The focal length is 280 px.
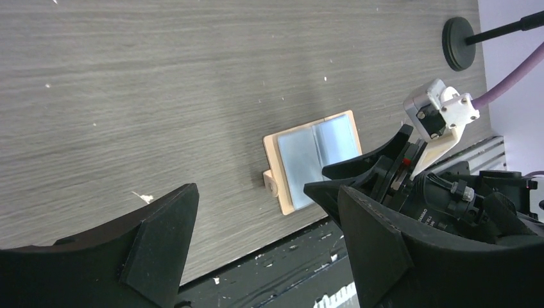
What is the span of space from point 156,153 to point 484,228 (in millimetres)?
296

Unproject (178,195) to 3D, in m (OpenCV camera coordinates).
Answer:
(-0.041, 0.018, 0.121)

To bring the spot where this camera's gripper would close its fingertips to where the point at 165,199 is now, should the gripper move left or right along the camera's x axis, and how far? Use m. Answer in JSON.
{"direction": "left", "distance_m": 0.041}

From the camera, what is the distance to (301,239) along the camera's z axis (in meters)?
0.37

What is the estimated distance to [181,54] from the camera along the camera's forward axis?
28.8 centimetres

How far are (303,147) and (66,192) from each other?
0.846 feet

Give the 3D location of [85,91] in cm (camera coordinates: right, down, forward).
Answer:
(-16.6, -5.6, 24.5)

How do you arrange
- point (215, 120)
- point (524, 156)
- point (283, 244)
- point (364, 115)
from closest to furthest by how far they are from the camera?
point (215, 120), point (283, 244), point (364, 115), point (524, 156)

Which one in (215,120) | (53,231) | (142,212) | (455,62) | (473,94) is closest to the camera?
(142,212)

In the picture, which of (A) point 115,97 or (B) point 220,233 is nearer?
(A) point 115,97

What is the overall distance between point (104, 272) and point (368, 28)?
47.9 centimetres

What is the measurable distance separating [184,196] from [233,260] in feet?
0.72

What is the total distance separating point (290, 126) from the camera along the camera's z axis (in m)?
0.36

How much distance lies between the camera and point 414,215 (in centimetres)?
24.7

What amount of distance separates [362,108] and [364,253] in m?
0.36

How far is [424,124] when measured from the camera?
21.7 centimetres

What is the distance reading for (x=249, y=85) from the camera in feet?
1.08

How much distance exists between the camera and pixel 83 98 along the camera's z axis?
0.800 ft

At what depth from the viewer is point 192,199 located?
13.9cm

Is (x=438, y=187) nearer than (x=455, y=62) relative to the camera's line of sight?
Yes

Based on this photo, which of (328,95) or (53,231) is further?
(328,95)

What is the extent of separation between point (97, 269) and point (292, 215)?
0.31 m

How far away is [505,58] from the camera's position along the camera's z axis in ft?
2.13

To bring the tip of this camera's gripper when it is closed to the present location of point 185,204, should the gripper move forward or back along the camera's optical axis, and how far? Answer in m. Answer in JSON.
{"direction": "back", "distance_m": 0.023}

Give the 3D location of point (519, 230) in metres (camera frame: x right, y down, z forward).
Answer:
(0.171, 0.052, 0.189)

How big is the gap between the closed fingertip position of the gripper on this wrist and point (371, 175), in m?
0.13

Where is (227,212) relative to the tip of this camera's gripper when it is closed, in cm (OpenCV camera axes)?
(-4.7, 4.7, 16.6)
